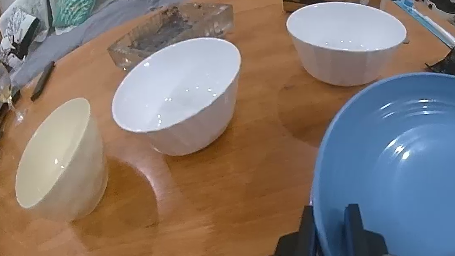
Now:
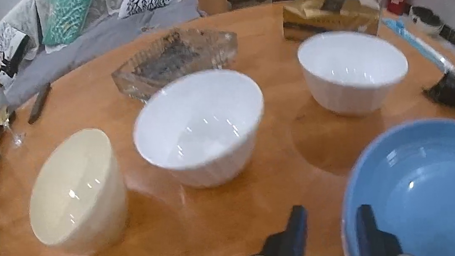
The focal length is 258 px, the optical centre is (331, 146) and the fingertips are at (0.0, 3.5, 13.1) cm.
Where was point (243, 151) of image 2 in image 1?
[216, 116]
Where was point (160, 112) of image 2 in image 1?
[141, 80]
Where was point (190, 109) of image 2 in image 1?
[172, 77]
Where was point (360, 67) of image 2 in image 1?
[354, 36]
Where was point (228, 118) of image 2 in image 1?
[210, 86]
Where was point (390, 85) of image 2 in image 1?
[386, 54]
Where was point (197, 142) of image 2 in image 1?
[177, 111]
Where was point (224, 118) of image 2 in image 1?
[206, 86]
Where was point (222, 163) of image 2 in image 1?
[192, 128]
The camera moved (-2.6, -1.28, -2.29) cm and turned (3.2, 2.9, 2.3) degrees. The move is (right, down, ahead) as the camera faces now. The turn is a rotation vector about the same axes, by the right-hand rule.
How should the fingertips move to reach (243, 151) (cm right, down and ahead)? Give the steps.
Same point in image 1: (216, 116)
Lens distortion: too large to triangulate
Depth by eye ≈ 19.4 cm
Right of the camera ≈ -6.9 cm
Down from the camera ≈ 0.4 cm
From the fingertips = (right, down, depth) − fingertips = (-6.9, 0.4, 19.4) − (0.0, 3.5, 13.1) = (-6.9, -3.1, 6.3) cm
If I closed now, would that point be between the fingertips? no
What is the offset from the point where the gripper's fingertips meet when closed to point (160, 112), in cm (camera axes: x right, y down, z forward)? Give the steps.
Same point in image 1: (141, 80)
Lens distortion: too large to triangulate
Depth by eye ≈ 20.8 cm
Right of the camera ≈ -16.6 cm
Down from the camera ≈ -3.3 cm
From the fingertips = (right, down, depth) − fingertips = (-16.6, -3.3, 20.8) − (0.0, 3.5, 13.1) = (-16.6, -6.8, 7.7) cm
If I closed now, would that point be between the fingertips? no
